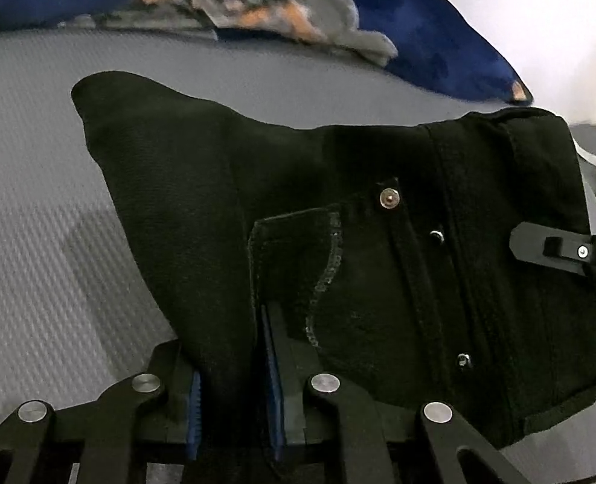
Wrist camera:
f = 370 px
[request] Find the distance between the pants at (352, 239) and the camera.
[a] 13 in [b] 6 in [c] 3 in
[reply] b
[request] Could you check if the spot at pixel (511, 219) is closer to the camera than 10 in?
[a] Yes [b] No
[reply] a
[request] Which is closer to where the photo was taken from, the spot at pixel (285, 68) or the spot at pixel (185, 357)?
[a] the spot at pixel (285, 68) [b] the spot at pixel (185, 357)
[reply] b
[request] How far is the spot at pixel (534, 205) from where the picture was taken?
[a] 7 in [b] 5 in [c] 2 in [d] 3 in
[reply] a
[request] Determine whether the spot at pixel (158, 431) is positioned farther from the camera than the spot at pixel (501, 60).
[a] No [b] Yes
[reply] a
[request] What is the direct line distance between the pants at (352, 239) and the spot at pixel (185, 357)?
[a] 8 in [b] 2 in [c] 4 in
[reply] c
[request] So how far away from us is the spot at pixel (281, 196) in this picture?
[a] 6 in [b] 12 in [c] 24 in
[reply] a
